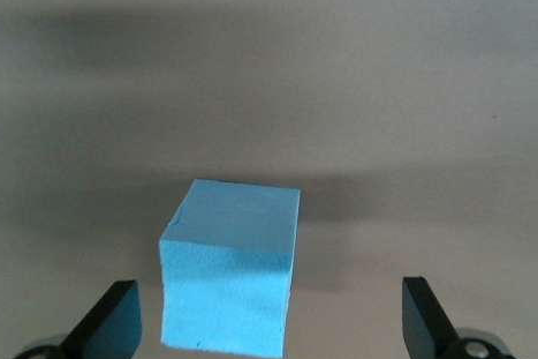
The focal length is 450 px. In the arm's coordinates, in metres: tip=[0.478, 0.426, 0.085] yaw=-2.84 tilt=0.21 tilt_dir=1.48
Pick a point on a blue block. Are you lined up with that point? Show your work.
Blue block: at (227, 244)
Spot straight below the gripper: (281, 240)
Offset right in the picture ~ -0.022 m
Offset up in the picture ~ 0.002 m
Picture right, in the arm's axes = (cos(yaw), sin(yaw)) = (cos(-2.84), sin(-2.84)) = (-0.955, -0.297)
Picture up, in the arm's axes = (-sin(yaw), cos(yaw)) = (0.297, -0.955)
Move = offset right * picture right + offset up * picture up = -0.022 * (-0.955, -0.297) + 0.002 * (0.297, -0.955) = (0.022, 0.005) m
New position = tip + move = (0.478, 0.426) + (0.022, 0.005) = (0.500, 0.431) m
Distance to move = sqrt(0.022**2 + 0.005**2) = 0.023 m
Lined up (within 0.02 m)? 0.023 >= 0.02, so no
